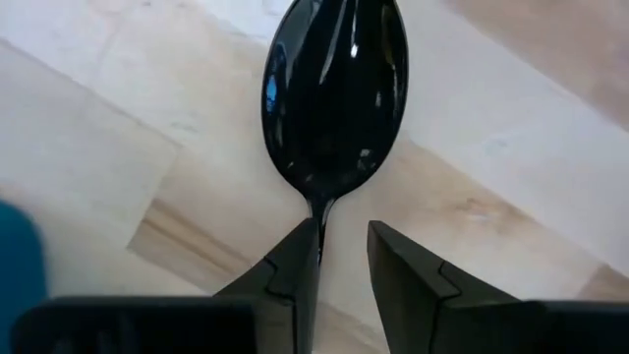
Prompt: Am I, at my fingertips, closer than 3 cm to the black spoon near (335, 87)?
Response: No

